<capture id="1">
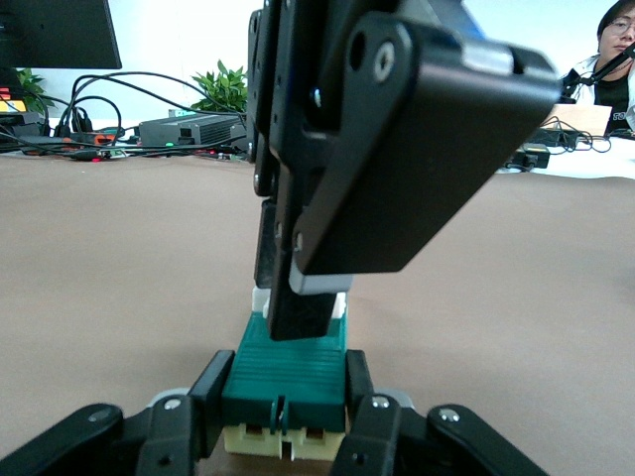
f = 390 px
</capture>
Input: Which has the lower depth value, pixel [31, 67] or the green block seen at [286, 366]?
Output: The green block seen at [286, 366].
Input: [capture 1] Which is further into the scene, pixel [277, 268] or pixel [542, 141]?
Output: Pixel [542, 141] sits farther back.
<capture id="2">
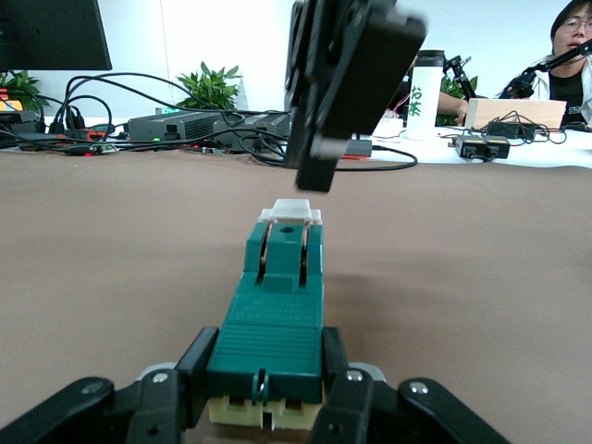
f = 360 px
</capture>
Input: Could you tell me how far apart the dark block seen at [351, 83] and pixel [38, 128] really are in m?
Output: It's about 0.863 m.
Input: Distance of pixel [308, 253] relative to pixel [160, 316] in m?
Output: 0.096 m or so.
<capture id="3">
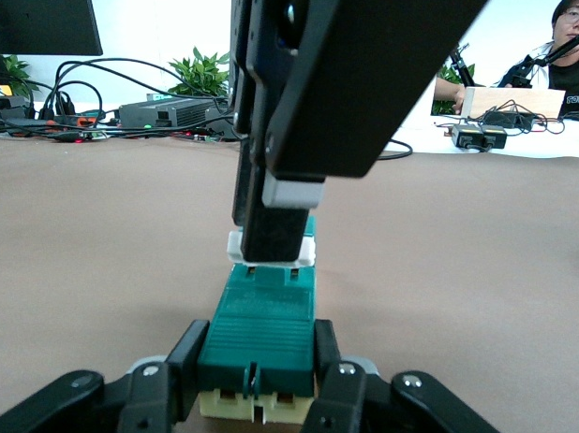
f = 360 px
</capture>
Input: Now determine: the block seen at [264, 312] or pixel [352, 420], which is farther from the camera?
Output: That's the block seen at [264, 312].
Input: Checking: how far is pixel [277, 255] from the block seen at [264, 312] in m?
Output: It comes to 0.025 m.
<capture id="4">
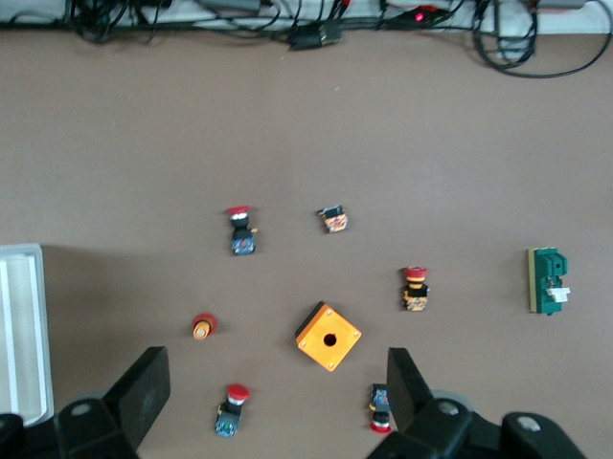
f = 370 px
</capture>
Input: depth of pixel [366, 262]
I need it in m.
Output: Depth: 0.658 m.
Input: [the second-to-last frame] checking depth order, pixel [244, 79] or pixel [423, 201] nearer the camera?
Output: Pixel [244, 79], I think.
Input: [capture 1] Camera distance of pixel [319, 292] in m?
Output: Approximately 0.124 m.
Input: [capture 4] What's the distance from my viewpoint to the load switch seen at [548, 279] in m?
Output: Around 0.668 m.
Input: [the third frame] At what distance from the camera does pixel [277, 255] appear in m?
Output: Looks like 0.156 m.
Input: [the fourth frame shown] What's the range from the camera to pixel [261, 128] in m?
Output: It's 0.627 m away.
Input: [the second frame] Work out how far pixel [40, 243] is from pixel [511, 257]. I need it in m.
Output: About 0.386 m.
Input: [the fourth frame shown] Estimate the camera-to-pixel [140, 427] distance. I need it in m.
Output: Depth: 0.125 m.
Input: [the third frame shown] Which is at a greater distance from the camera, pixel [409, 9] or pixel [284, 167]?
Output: Pixel [284, 167] is deeper.
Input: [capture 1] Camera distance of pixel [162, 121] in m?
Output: Approximately 0.725 m.
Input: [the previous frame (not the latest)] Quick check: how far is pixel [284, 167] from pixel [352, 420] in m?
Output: My estimate is 0.072 m.
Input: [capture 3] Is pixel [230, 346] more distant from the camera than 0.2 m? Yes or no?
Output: no
